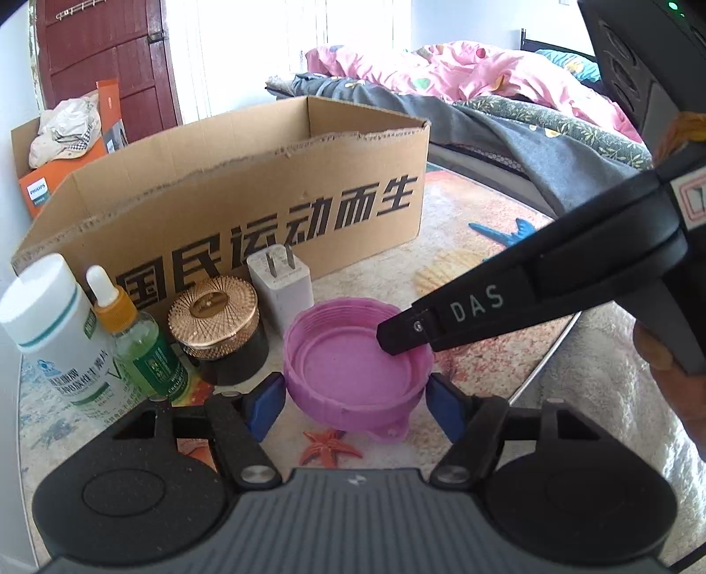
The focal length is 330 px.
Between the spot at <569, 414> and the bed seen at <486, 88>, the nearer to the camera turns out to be the spot at <569, 414>.
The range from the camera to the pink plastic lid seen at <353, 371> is 14.7 cm.
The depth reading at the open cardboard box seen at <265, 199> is 19.1 cm.
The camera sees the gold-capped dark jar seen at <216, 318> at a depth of 17.1 cm.
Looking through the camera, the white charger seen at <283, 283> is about 18.7 cm away.
